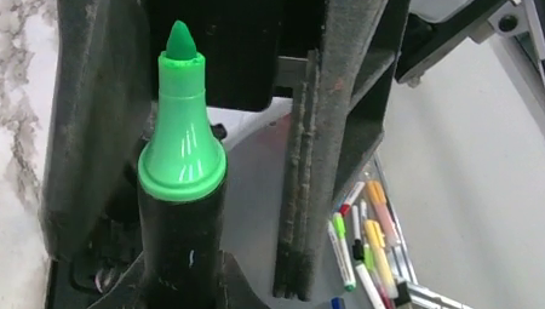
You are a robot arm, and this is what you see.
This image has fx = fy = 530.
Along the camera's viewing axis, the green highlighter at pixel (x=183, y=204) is 9 centimeters out.
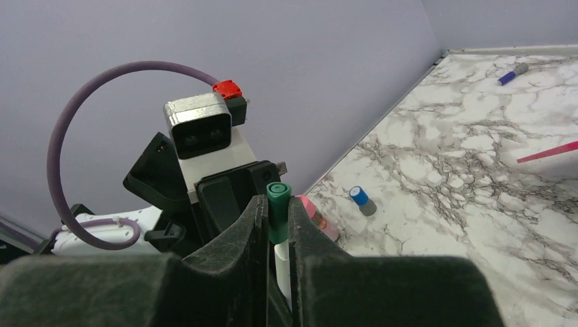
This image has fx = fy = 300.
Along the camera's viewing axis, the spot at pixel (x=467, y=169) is 53 centimeters out.
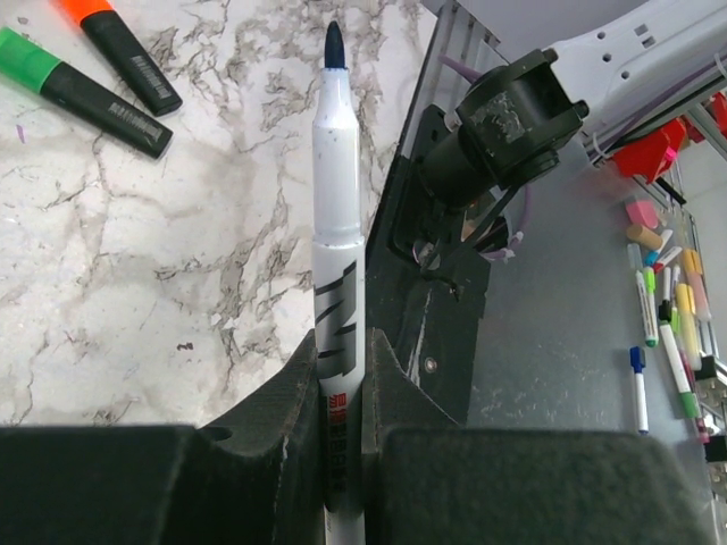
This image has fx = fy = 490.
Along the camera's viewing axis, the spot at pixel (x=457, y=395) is 40 centimeters out.
